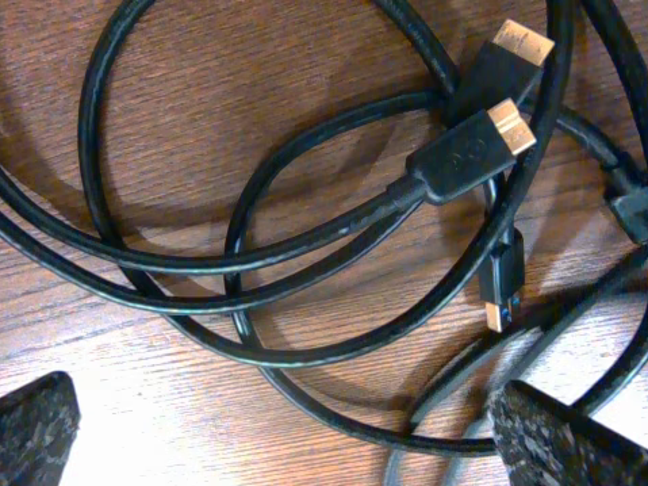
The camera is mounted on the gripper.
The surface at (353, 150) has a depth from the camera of 0.13 meters.
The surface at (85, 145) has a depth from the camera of 0.12 meters.
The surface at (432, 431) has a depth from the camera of 0.16 meters.
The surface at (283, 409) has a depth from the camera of 0.16 meters.
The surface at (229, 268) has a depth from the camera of 0.13 meters.
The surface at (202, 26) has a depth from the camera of 0.12 meters.
